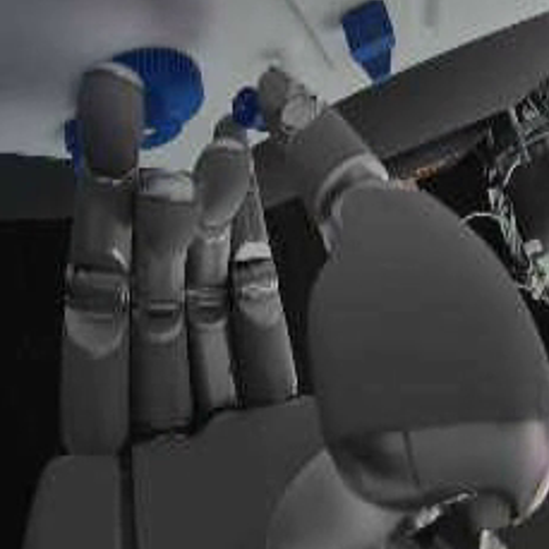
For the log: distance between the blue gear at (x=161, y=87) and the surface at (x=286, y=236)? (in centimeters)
Around 154.1 centimeters
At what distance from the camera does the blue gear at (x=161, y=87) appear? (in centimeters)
Around 12.5 centimeters
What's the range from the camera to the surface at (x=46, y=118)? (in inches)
Around 5.1 inches
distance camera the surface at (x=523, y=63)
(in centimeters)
Around 27.6 centimeters
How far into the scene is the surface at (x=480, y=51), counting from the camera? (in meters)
Around 0.222 meters
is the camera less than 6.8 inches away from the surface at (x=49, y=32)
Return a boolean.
True
